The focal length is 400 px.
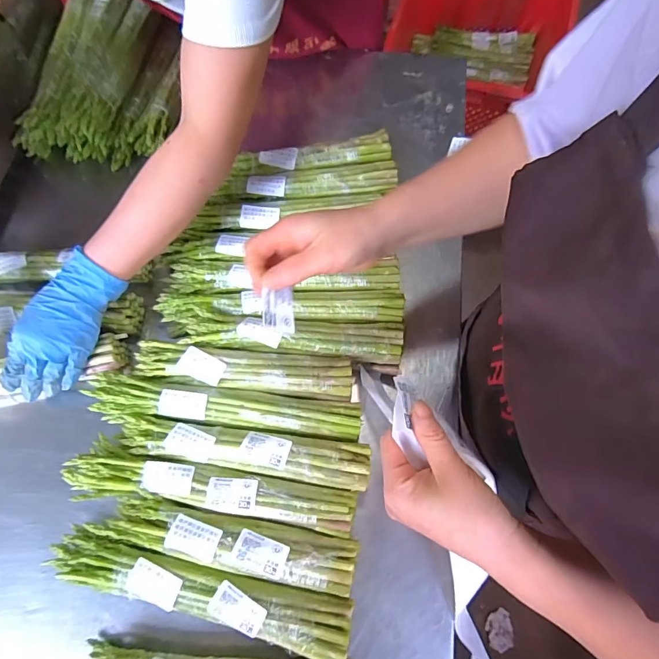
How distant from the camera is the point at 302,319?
0.478 metres

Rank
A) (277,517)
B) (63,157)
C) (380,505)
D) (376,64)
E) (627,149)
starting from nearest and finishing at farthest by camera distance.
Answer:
(627,149) < (277,517) < (380,505) < (63,157) < (376,64)

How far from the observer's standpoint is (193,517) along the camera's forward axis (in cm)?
39.1

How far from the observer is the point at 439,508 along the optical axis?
270 mm

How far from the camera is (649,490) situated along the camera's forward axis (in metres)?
0.187

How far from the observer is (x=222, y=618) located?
0.356 meters

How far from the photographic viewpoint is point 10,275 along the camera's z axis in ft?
1.625

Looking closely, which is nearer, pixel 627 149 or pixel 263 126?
pixel 627 149

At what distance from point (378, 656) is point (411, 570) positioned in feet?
0.270

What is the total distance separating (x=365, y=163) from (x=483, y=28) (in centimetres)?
110.0

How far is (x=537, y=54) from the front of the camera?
4.255 feet

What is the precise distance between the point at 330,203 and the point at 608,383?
40.5cm

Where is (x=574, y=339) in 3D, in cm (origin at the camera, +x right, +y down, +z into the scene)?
(14.2, 0.6, 24.0)

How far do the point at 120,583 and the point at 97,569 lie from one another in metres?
0.029

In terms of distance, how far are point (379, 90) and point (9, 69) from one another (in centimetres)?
54.0

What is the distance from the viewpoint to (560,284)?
0.803ft

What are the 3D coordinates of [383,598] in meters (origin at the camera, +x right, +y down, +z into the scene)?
(0.054, 0.272, 0.401)

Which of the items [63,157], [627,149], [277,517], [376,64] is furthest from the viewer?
[376,64]

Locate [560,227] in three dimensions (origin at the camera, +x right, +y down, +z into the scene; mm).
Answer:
(134, -59, 242)

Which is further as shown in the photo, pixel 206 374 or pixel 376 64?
pixel 376 64

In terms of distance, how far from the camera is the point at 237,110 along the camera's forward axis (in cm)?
40.7

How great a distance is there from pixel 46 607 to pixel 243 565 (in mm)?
216

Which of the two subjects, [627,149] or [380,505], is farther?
[380,505]
